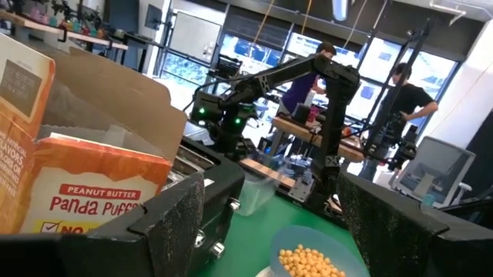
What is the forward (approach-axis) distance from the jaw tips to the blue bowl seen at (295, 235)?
Close to 311 mm.
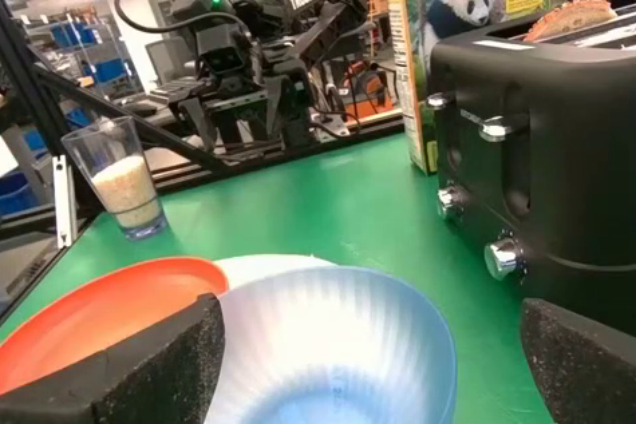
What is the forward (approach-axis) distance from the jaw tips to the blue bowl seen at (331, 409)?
Close to 108 mm.
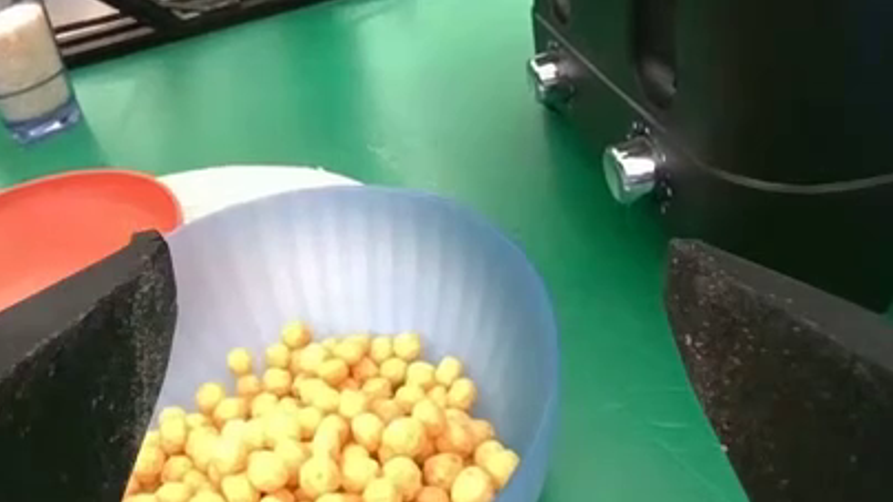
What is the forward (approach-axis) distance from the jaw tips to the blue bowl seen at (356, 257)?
Close to 151 mm.
